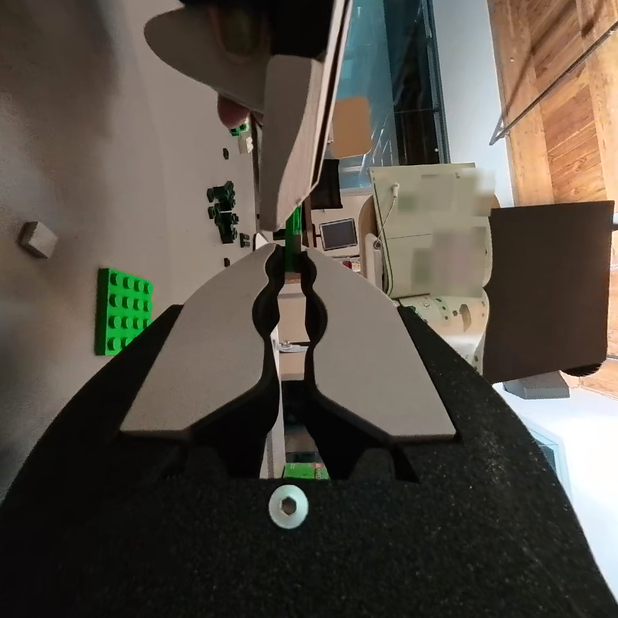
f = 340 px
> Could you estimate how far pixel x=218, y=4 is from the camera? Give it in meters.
0.081
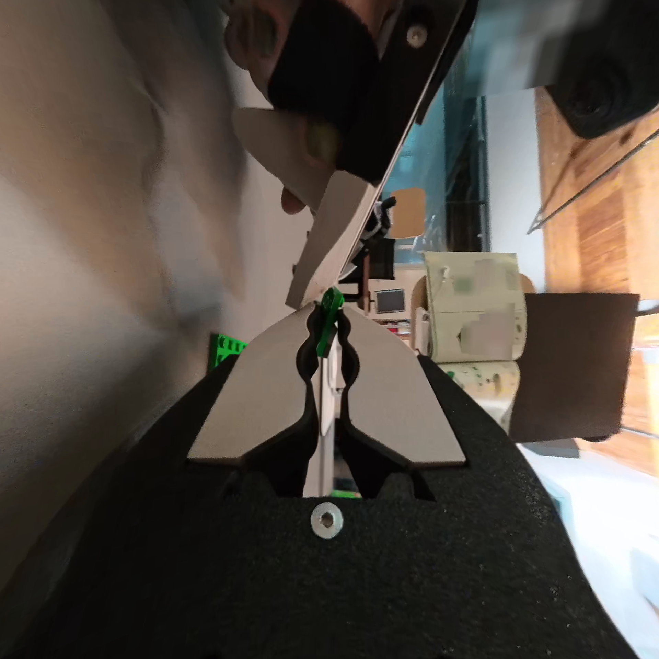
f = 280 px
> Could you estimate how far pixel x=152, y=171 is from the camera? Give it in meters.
0.093
